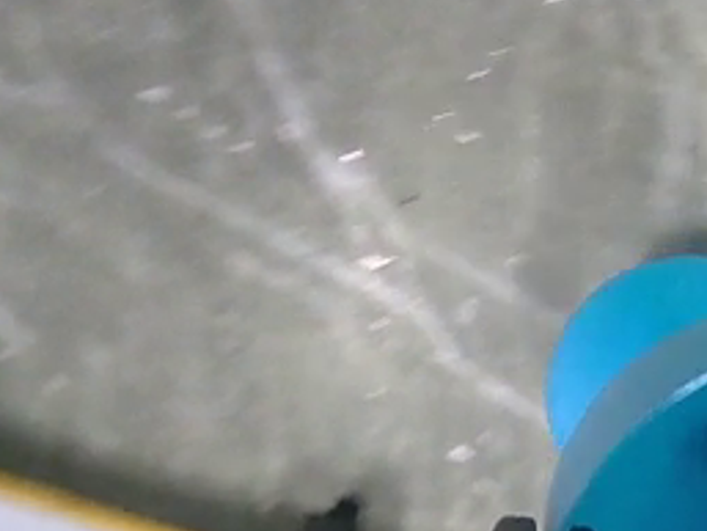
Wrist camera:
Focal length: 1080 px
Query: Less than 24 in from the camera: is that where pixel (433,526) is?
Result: yes
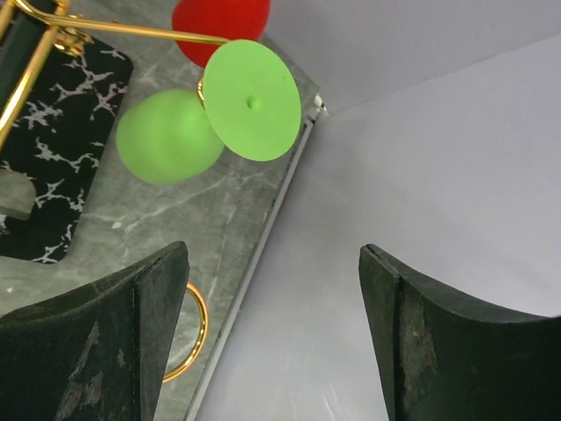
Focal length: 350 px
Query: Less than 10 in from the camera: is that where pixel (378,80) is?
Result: no
